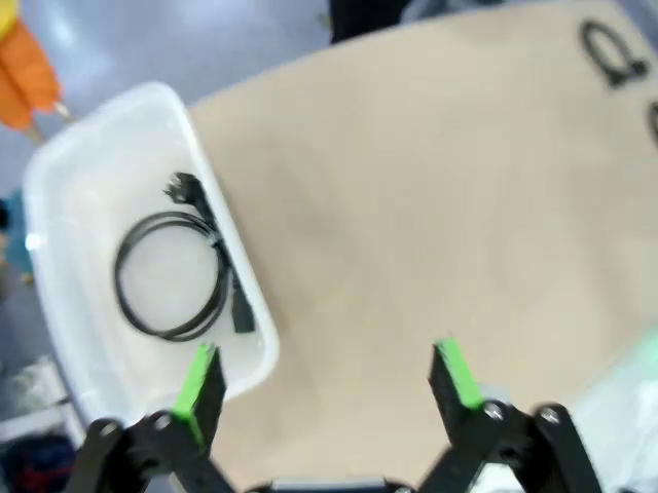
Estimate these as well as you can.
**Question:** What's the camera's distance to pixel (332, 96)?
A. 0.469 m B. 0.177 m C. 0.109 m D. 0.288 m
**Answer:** A.

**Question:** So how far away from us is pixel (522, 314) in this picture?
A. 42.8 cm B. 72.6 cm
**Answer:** A.

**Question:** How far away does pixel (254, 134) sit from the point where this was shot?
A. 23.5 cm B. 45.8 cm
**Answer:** B.

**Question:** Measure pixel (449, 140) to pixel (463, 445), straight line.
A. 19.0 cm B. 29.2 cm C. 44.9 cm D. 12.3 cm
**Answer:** C.

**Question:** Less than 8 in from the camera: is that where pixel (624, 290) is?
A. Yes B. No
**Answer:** B.

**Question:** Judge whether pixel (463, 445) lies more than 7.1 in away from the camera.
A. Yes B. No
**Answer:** B.

